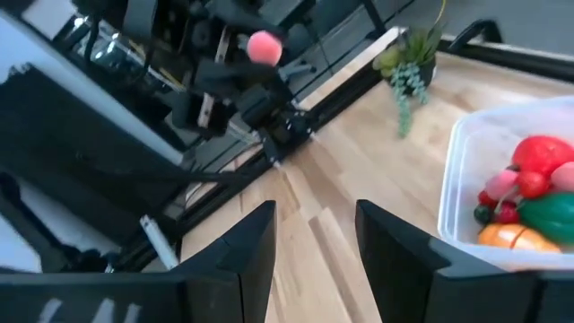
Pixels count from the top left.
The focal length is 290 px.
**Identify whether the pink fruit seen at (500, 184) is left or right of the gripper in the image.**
right

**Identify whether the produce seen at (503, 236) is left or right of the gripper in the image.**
right

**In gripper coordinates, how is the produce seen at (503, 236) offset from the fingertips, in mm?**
194 millimeters right; 111 millimeters down; 144 millimeters forward

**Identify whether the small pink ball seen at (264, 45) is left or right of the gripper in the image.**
left

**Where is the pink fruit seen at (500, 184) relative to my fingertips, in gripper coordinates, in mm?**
207 millimeters right; 73 millimeters down; 181 millimeters forward

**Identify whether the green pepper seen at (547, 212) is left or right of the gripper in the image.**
right

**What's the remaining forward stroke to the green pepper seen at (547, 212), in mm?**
137 millimeters

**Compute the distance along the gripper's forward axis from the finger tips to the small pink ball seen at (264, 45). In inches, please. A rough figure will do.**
9 inches

